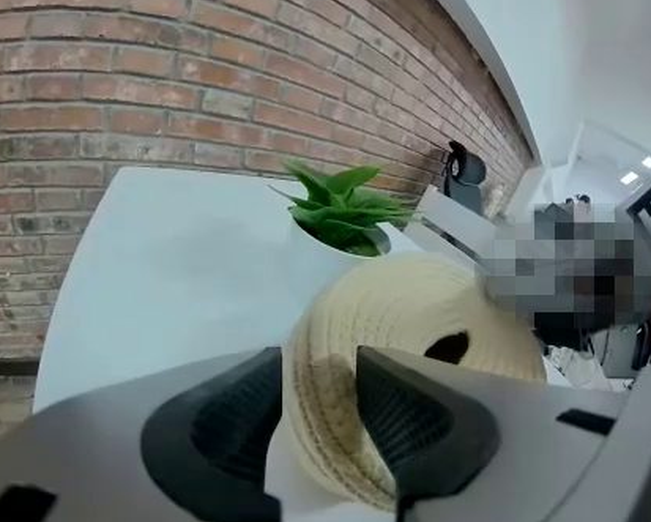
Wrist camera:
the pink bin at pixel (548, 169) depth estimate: Not in view
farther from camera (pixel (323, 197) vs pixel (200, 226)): Pixel (200, 226)
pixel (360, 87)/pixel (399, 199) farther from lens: Pixel (399, 199)
